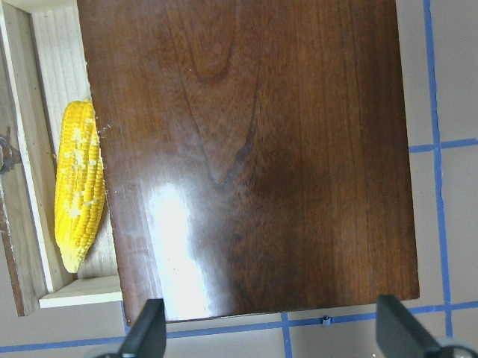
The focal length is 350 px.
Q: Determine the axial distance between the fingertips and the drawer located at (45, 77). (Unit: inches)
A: 9.5
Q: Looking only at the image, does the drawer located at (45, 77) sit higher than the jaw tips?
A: yes
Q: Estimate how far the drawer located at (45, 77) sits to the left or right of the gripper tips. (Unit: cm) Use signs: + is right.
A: -23.1
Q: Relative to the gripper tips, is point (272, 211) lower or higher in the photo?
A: higher
